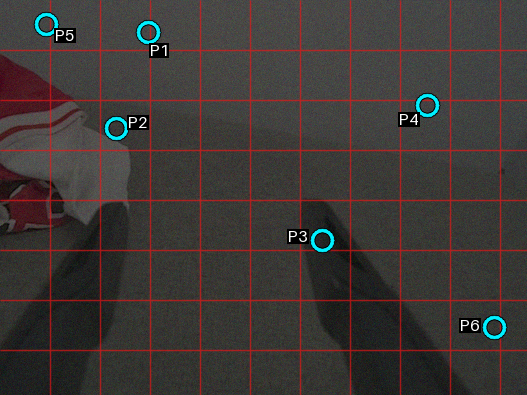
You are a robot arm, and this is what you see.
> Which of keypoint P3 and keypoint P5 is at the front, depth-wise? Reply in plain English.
It's keypoint P3.
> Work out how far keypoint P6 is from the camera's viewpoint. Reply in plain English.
It's roughly 12 inches from the lens.
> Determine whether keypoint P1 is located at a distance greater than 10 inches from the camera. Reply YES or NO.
YES
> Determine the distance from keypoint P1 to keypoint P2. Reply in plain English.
Close to 9 inches.
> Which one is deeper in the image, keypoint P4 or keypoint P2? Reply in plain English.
That would be keypoint P4.
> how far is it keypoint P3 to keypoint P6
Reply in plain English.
It's about 10 inches.
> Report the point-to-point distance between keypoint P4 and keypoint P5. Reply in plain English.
I'd say 21 inches.
